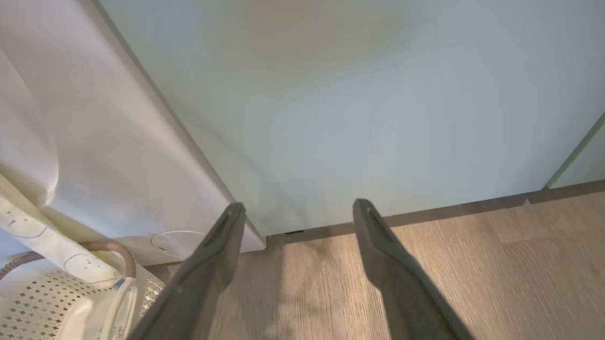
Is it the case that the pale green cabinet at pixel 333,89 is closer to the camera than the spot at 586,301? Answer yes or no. Yes.
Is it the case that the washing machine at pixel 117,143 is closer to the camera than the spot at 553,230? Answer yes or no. Yes.
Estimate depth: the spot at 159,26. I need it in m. About 0.163 m.
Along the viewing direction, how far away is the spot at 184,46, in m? Approximately 0.175 m.
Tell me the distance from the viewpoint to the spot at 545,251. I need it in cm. Depth: 40.1 cm.
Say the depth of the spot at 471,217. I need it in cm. Roughly 45.7 cm from the viewpoint.
